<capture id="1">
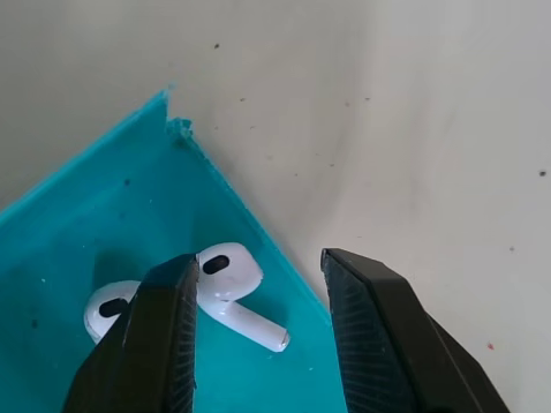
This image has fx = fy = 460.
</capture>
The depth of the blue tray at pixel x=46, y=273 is 4.3 in.
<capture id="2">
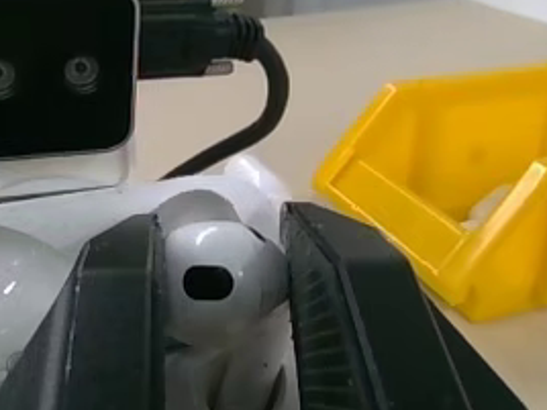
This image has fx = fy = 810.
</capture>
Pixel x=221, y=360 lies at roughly 4.1 in from the camera.
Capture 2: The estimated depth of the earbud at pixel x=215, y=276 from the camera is 3.7 in.
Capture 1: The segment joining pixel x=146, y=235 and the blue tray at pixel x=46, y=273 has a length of 1.0 in.
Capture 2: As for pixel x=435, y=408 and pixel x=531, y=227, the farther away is pixel x=531, y=227.
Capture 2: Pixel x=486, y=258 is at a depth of 12.9 in.
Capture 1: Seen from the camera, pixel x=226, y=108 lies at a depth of 5.0 in.
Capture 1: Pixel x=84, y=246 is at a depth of 4.4 in.
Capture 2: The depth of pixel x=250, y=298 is 3.7 in.
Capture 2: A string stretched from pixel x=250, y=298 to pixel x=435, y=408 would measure 1.3 in.
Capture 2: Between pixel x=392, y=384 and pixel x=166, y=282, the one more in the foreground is pixel x=392, y=384.
